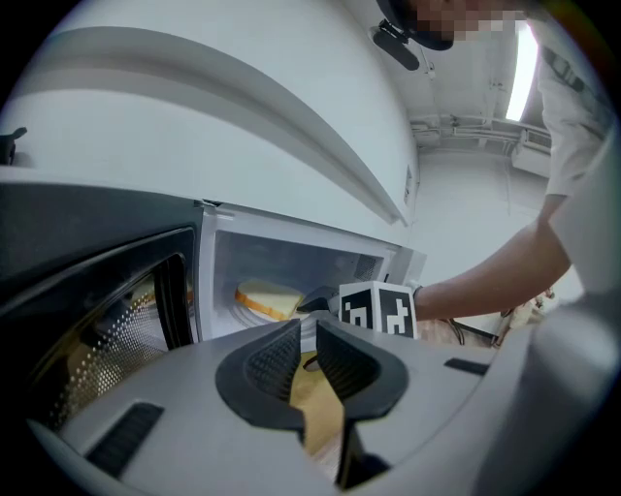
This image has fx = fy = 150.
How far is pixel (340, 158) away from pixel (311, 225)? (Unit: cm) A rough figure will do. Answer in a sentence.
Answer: The real-world distance between pixel (340, 158) and pixel (311, 225) is approximately 92 centimetres.
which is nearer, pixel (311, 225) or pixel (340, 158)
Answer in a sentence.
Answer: Out of pixel (311, 225) and pixel (340, 158), closest to the camera is pixel (311, 225).
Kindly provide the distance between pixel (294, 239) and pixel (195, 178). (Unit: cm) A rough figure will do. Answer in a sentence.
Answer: Pixel (294, 239) and pixel (195, 178) sit about 52 centimetres from each other.
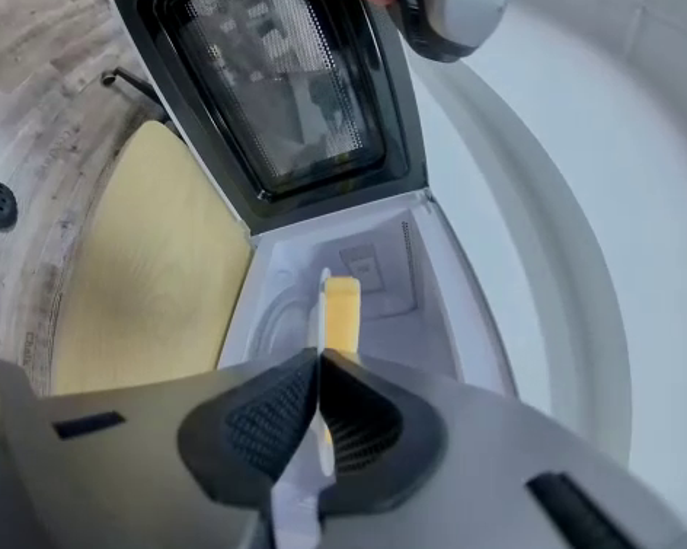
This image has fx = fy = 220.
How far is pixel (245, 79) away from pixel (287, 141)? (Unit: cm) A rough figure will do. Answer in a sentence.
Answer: The real-world distance between pixel (245, 79) and pixel (287, 141) is approximately 8 centimetres.
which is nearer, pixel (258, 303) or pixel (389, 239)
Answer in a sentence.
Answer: Out of pixel (258, 303) and pixel (389, 239), closest to the camera is pixel (258, 303).
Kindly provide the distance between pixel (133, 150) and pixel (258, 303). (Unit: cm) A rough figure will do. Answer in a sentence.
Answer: Pixel (133, 150) and pixel (258, 303) sit about 20 centimetres from each other.
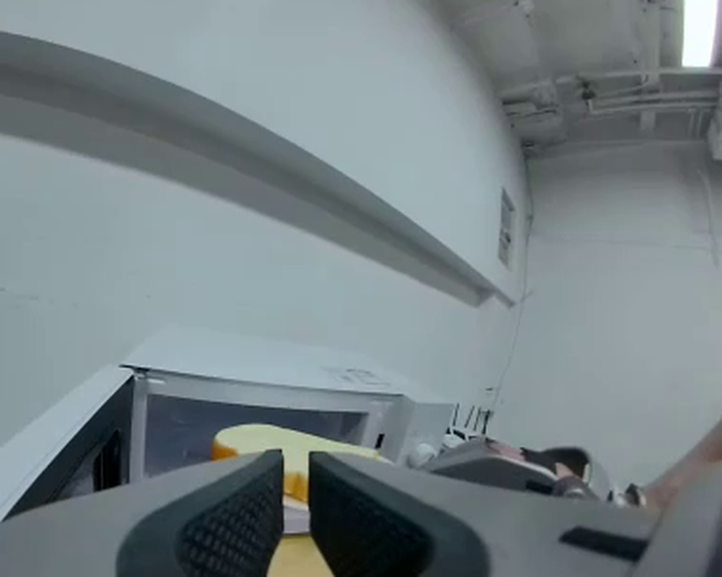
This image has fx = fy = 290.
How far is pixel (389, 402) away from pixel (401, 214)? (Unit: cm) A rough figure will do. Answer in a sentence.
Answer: The real-world distance between pixel (389, 402) and pixel (401, 214) is approximately 87 centimetres.
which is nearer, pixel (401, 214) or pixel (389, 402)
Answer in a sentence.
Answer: Out of pixel (401, 214) and pixel (389, 402), closest to the camera is pixel (389, 402).
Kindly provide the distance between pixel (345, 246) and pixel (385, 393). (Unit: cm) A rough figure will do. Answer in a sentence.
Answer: Pixel (345, 246) and pixel (385, 393) sit about 81 centimetres from each other.
